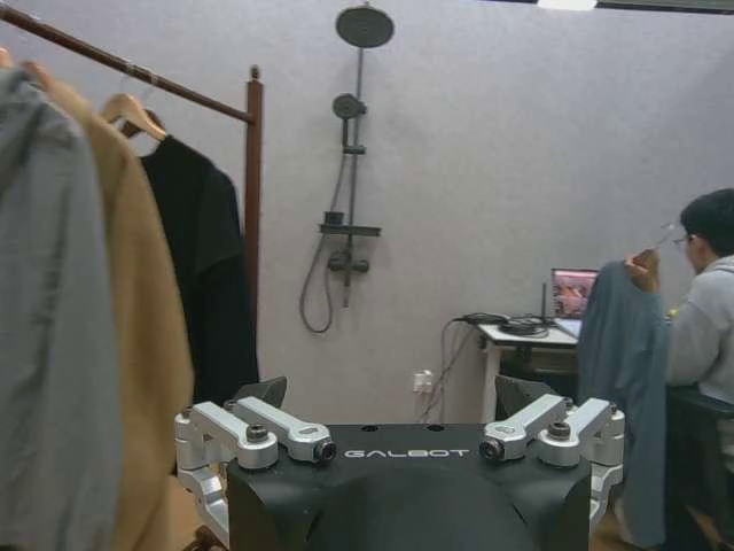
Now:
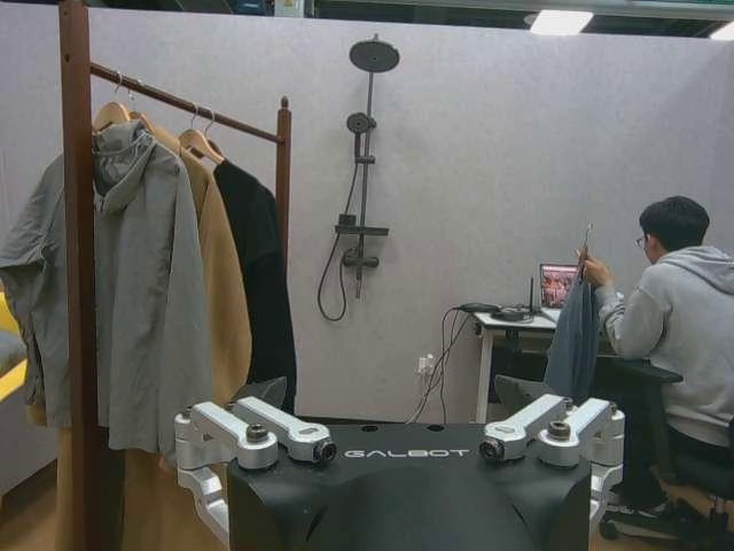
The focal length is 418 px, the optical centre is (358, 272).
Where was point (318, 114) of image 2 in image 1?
[300, 97]
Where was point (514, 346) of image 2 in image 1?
[526, 363]
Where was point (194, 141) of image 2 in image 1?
[126, 111]
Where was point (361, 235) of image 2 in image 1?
[350, 236]
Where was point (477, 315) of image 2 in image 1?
[482, 327]
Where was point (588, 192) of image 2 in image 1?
[604, 187]
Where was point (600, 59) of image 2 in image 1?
[618, 37]
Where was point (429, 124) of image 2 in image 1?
[426, 110]
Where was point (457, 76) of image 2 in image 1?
[457, 56]
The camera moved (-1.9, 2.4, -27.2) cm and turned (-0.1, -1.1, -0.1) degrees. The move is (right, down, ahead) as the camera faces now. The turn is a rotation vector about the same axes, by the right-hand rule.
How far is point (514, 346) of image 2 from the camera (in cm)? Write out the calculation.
Match in image 1: (526, 363)
Lens distortion: small
Without the rotation = (526, 363) rotated by (0.1, 1.1, 0.1) degrees = (535, 363)
Parallax in x = 535 - 514 = 21 px
Pixels from centre = 535 - 358 = 177 px
Depth = (focal length × move right - pixels from centre × move ahead) / parallax = (418 × (-1.9) - 177 × (-27.2)) / 21 = (-794.2 - (-4814.4)) / 21 = 4020.2 / 21 = 191.4 cm
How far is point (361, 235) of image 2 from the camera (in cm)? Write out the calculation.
Match in image 1: (350, 236)
Lens distortion: small
Without the rotation = (350, 236) rotated by (0.1, 1.1, 0.1) degrees = (358, 235)
Parallax in x = 358 - 361 = -3 px, too small to triangulate
Depth by eye ≈ 224.4 cm
